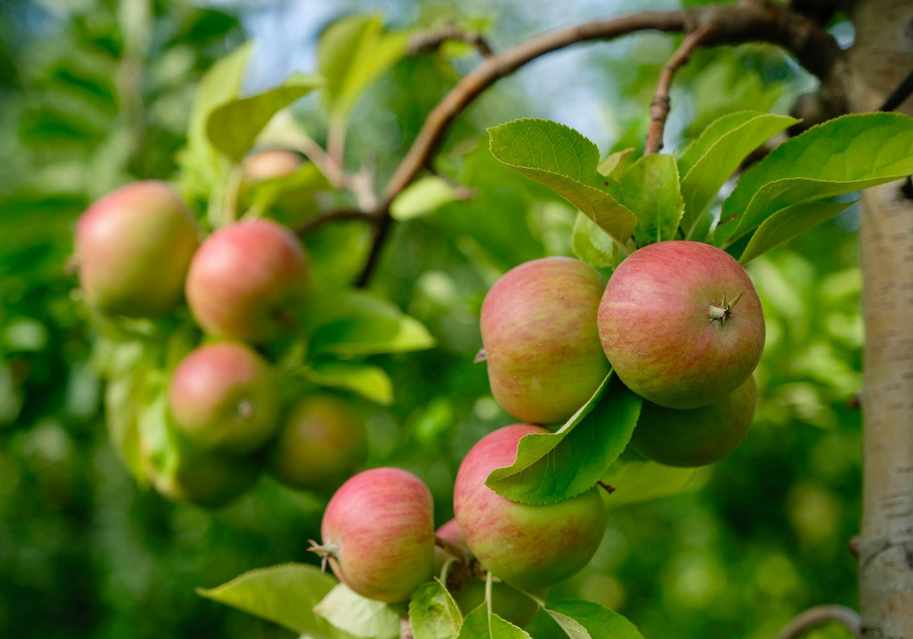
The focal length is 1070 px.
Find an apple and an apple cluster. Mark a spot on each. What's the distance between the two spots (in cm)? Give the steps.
Apple: pixel (681, 323), depth: about 40.2 cm
Apple cluster: pixel (546, 383), depth: about 44.3 cm
Difference in the image plane: about 5.3 cm
Depth difference = 44.3 - 40.2 = 4.1 cm
Distance = sqrt(difference in the image plane^2 + depth difference^2) = sqrt(5.3^2 + 4.1^2) = 6.7 cm
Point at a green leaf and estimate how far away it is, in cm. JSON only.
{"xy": [571, 451], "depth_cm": 43.0}
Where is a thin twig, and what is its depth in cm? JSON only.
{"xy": [667, 85], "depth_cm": 49.0}
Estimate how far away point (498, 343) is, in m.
0.450
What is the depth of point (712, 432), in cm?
44.3
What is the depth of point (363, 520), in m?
0.459
